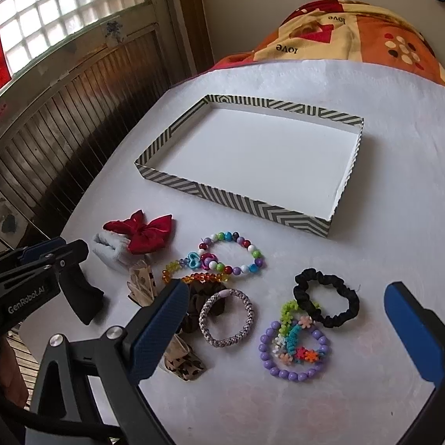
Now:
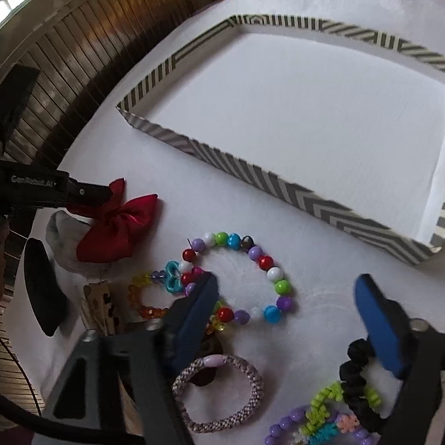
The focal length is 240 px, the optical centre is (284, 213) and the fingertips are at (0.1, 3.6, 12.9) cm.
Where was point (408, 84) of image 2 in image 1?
[325, 138]
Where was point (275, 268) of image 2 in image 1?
[251, 245]
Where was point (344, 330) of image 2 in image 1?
[292, 273]
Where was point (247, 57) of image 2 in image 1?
[220, 129]
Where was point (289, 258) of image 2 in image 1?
[259, 241]
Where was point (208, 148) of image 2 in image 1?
[204, 186]
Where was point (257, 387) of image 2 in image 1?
[249, 308]
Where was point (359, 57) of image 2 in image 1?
[293, 122]
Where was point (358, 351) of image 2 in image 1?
[302, 280]
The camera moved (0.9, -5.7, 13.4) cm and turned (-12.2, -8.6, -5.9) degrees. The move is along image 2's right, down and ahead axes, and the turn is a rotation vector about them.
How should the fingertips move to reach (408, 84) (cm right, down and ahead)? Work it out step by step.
Match in image 1: (325, 138)
Lens distortion: too large to triangulate
Estimated depth ≈ 20.1 cm
Right of the camera ≈ 13.2 cm
Down from the camera ≈ -13.7 cm
From the fingertips = (right, down, depth) - fingertips = (13.2, -13.7, 20.1) - (0.1, 3.6, 12.9) = (13.1, -17.3, 7.2) cm
Between the fingers? no
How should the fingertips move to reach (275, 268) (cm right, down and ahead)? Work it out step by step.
Match in image 1: (251, 245)
Lens distortion: small
Corrected for the turn = (251, 245) rotated by (12.2, 8.6, 5.9) degrees = (287, 192)
Shift in y = 192 - 268 = -76 px
Pixels from centre = 192 - 213 = -21 px
Depth = (focal length * move down - pixels from centre * move ahead) / shift = (240 * (-5.7) - (-21) * 13.4) / (-76) = (-1368 - (-281.4)) / (-76) = -1086.6 / (-76) = 14.3 cm
Right of the camera = (x - centre x) * depth / focal length = (275 - 284) * 14.3 / 240 = -0.5 cm
Down from the camera = (y - centre y) * depth / focal length = (268 - 213) * 14.3 / 240 = 3.3 cm
From the fingertips = (right, down, depth) - fingertips = (-0.5, 3.3, 14.3) - (0.1, 3.6, 12.9) = (-0.6, -0.3, 1.4) cm
Between the fingers? maybe
